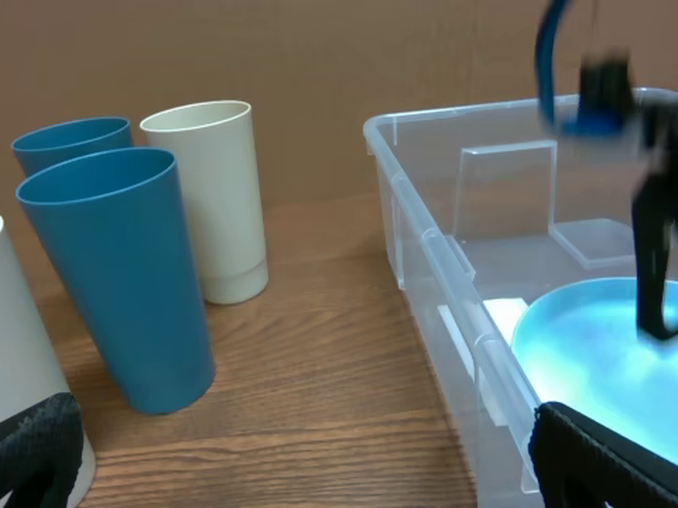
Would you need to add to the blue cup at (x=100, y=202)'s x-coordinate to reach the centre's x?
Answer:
yes
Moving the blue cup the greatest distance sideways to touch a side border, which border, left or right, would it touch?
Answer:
right
